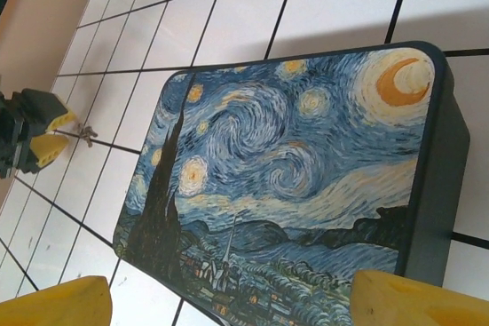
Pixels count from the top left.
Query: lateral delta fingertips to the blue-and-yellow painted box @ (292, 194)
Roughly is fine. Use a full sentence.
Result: The side offset from the fingertips to the blue-and-yellow painted box @ (292, 194) works out to 1 inch right.
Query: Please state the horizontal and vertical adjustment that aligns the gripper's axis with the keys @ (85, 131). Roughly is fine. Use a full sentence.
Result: The in-plane displacement from the gripper axis to the keys @ (85, 131) amounts to 8 inches left and 4 inches down.
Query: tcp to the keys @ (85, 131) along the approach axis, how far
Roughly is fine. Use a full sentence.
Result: The gripper's remaining advance to be level with the keys @ (85, 131) is 15 inches.
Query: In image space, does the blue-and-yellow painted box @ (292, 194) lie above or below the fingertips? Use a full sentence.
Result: The blue-and-yellow painted box @ (292, 194) appears above the fingertips in the image.
